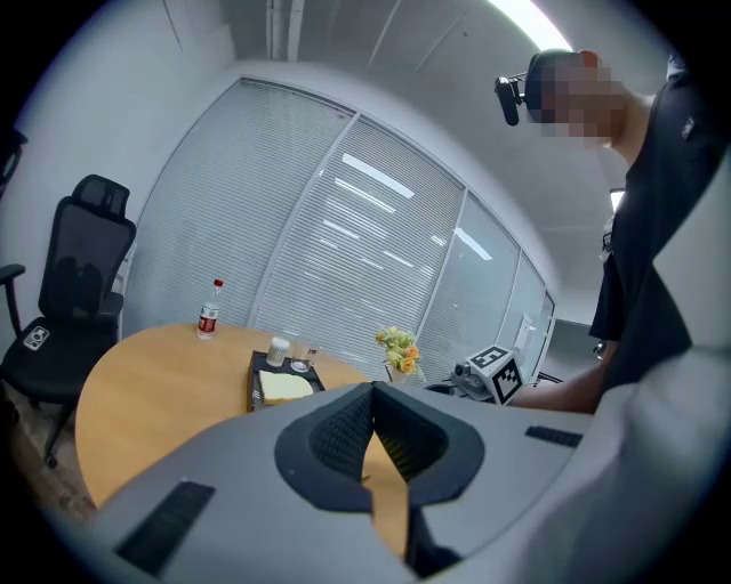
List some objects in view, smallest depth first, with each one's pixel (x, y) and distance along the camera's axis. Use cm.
- bread slice: [278, 388]; 36.3 cm
- black tray: [258, 363]; 43.0 cm
- yellow flower bouquet: [401, 353]; 46.0 cm
- white jar: [279, 347]; 46.3 cm
- clear glass cup: [303, 354]; 49.5 cm

